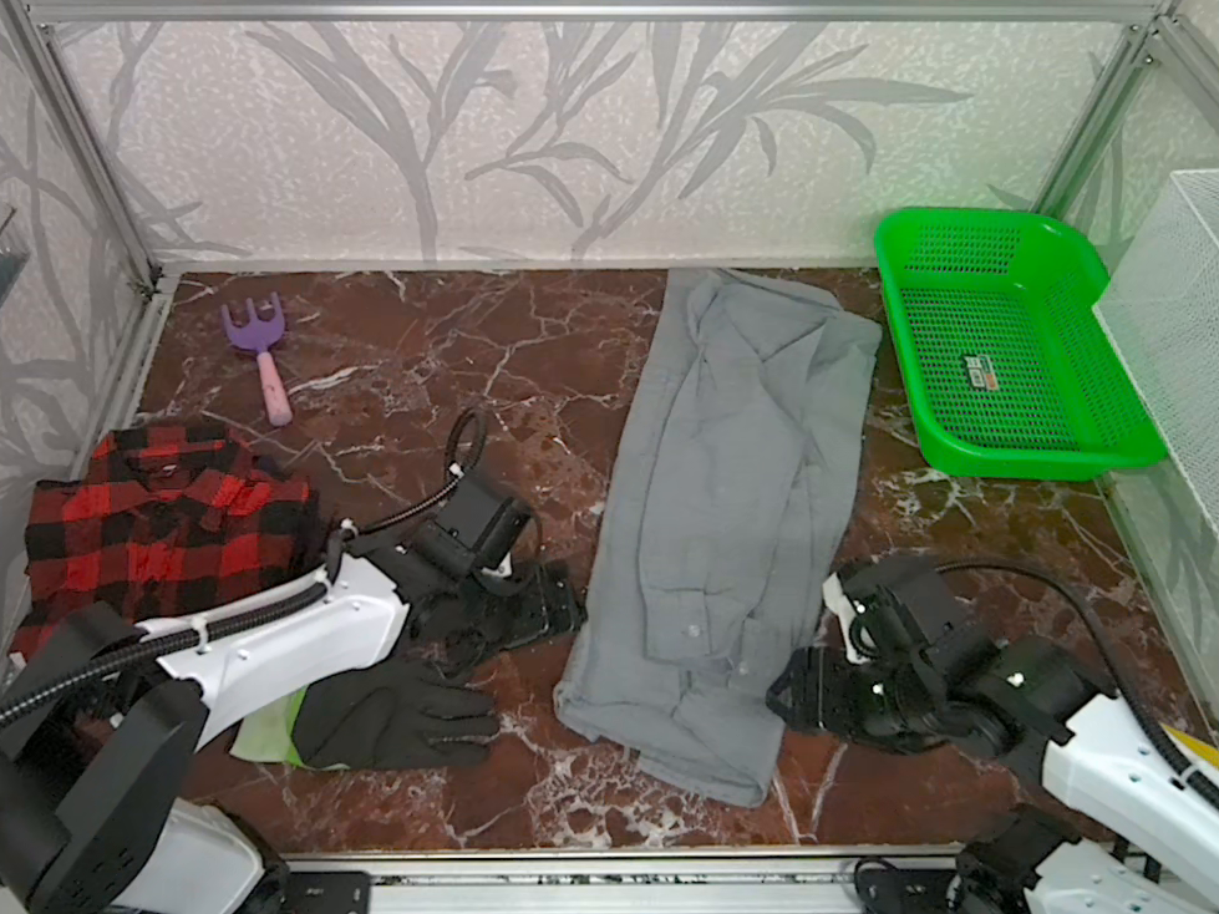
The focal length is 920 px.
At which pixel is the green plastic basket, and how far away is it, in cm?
(1012, 361), 114.4 cm
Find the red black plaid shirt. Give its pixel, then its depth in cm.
(192, 506), 92.7 cm
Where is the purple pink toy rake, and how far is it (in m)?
(258, 334), 1.175 m
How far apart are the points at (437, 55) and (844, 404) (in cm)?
63.1
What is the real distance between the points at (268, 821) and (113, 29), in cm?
83.1
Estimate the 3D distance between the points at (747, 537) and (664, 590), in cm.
11.9
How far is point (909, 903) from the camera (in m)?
0.76
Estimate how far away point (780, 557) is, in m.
0.96
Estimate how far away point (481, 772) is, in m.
0.84
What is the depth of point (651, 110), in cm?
110.9
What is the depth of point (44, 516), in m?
0.91
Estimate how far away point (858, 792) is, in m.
0.83
